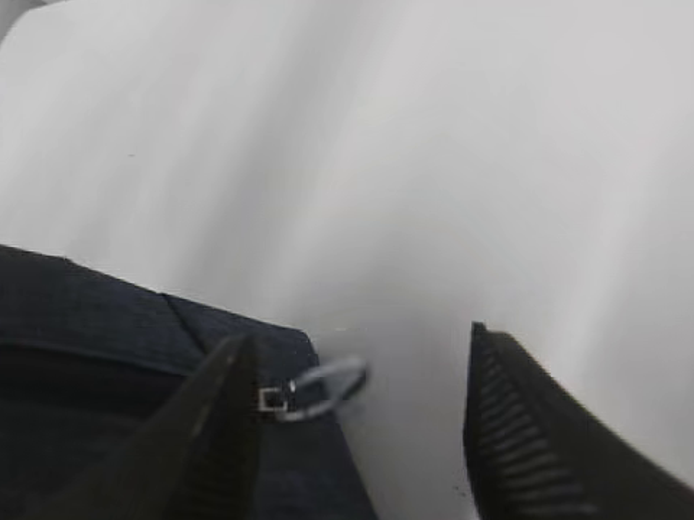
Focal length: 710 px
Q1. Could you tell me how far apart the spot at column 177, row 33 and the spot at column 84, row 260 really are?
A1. 18.2 cm

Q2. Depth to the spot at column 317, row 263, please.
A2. 32.2 cm

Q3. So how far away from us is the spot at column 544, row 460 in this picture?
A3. 8.2 cm

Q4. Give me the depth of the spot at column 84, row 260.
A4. 46.0 cm

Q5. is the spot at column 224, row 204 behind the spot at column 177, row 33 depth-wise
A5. nope

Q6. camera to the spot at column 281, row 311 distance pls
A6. 32.4 cm

